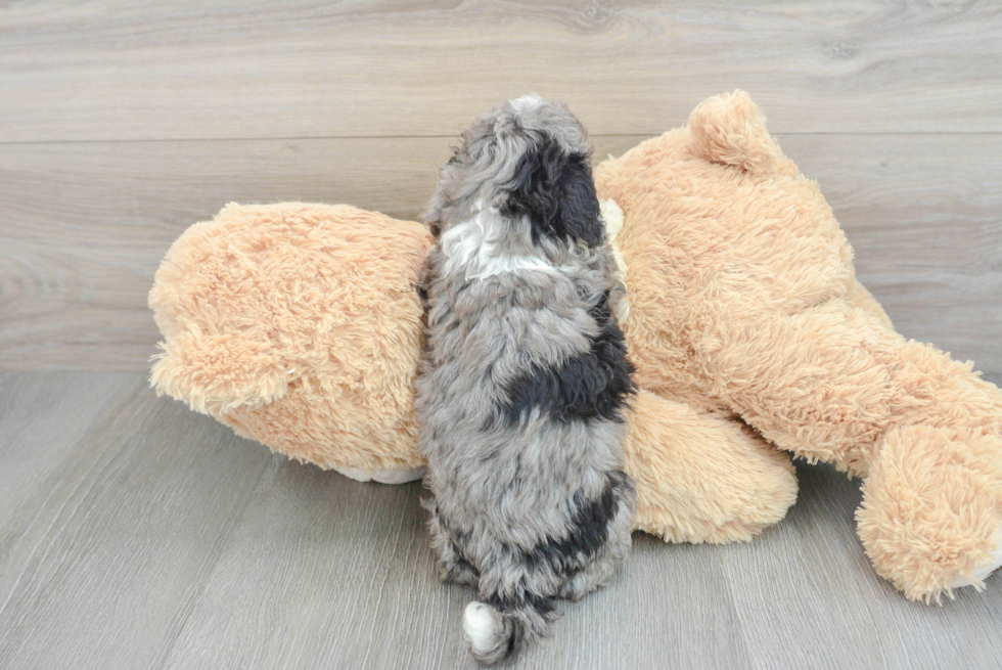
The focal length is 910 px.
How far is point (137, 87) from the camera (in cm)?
64.1
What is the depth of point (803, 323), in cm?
52.5
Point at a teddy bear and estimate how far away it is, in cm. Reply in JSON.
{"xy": [359, 356], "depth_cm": 52.1}
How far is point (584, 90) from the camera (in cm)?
61.4
